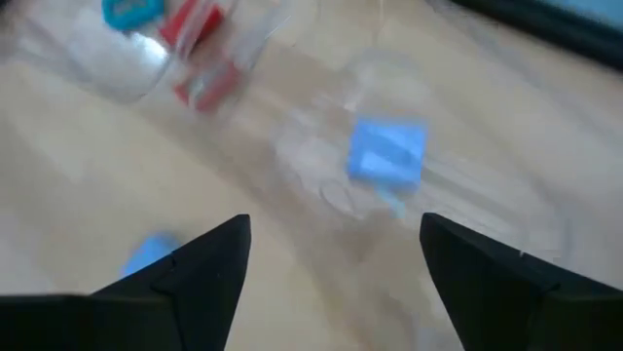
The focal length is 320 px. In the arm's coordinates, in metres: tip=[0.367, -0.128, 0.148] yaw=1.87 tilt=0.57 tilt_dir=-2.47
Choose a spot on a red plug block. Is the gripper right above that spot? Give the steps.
Red plug block: at (169, 30)
Spot straight below the gripper: (367, 227)
Error right in the image ≈ -0.189 m
Error up in the image ≈ 0.195 m
Image right, in the arm's axes = (cos(yaw), sin(yaw)) = (cos(1.87), sin(1.87)) = (-0.295, 0.956)
Image up, in the arm's axes = (-sin(yaw), cos(yaw)) = (-0.956, -0.295)
Move = error right · image right + error up · image up = -0.189 · (-0.295, 0.956) + 0.195 · (-0.956, -0.295) = (-0.131, -0.238) m
New position = tip + move = (0.367, -0.128) + (-0.131, -0.238) = (0.236, -0.366) m
Distance to move = √((-0.131)² + (-0.238)²) = 0.272 m
Lined up (within 0.02 m)? 0.272 ≥ 0.02, so no
